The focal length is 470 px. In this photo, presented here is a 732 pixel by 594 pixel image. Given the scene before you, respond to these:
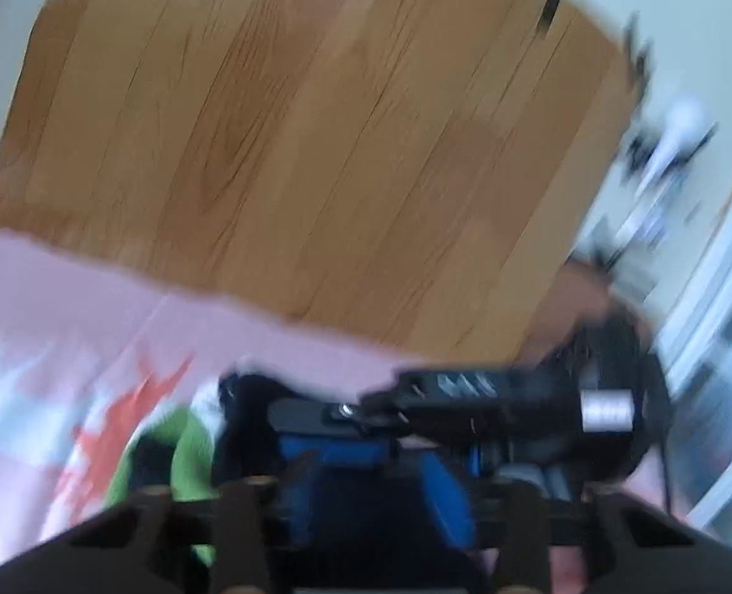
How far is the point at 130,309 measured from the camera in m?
0.45

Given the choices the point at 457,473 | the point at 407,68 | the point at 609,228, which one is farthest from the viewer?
the point at 609,228

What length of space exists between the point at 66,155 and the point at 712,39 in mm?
1011

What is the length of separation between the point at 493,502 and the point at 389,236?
19.88 inches

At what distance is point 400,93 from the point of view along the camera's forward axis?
50.6 centimetres

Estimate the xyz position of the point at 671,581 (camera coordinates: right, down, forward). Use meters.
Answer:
(0.046, 0.041, 0.050)

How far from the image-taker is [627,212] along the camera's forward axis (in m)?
0.69

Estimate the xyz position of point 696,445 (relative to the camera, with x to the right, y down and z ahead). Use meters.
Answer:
(0.626, 0.264, 0.706)

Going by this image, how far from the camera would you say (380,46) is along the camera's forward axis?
477 millimetres

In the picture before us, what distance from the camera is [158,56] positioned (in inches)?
16.59

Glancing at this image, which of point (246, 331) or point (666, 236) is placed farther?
point (666, 236)

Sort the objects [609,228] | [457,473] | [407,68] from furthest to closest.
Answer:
[609,228], [407,68], [457,473]

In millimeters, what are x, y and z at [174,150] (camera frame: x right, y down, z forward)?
(-211, -166, 478)

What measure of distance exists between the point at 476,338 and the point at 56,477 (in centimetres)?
56.2

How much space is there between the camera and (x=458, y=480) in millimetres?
106

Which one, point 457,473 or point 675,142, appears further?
point 675,142

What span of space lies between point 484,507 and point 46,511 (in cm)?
24.8

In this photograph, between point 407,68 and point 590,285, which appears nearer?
point 407,68

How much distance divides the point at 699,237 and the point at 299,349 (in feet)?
2.65

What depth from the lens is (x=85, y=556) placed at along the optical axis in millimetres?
59

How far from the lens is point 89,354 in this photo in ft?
1.14

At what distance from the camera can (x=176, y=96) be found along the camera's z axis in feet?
1.48

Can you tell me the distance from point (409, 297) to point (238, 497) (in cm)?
53.7
